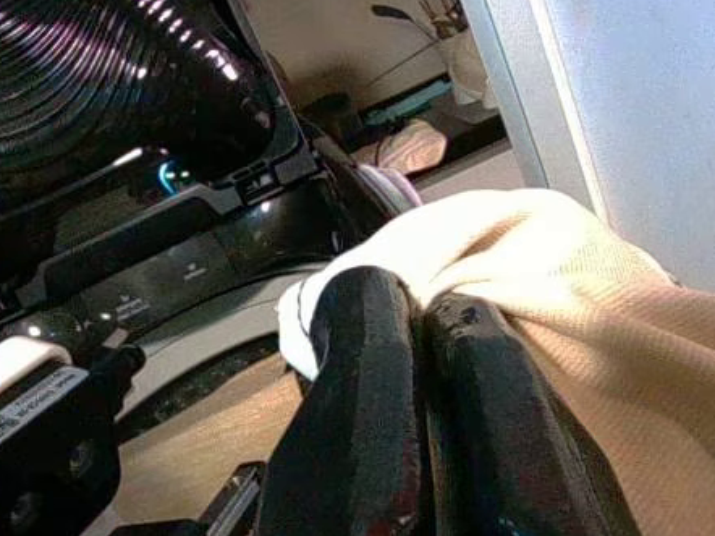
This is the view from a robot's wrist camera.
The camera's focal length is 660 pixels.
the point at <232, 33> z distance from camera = 696 millimeters
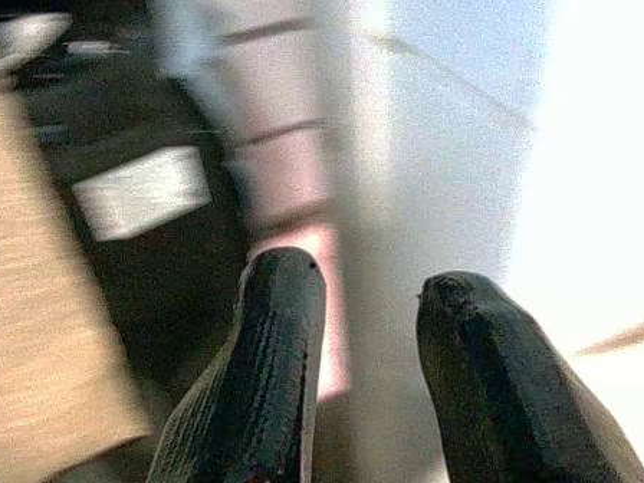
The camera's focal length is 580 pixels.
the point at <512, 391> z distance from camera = 66 millimeters
